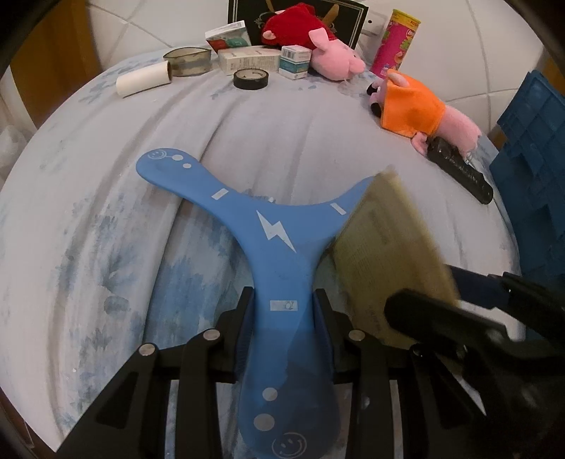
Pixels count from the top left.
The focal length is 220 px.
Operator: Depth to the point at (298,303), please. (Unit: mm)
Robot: around 116 mm
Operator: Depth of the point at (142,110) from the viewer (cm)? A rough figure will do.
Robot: around 23 cm
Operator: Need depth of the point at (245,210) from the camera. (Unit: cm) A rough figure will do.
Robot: around 15 cm
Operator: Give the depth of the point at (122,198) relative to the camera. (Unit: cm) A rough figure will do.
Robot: around 17 cm
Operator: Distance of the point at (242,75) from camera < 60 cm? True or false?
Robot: true
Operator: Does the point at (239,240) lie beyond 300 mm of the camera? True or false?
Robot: false
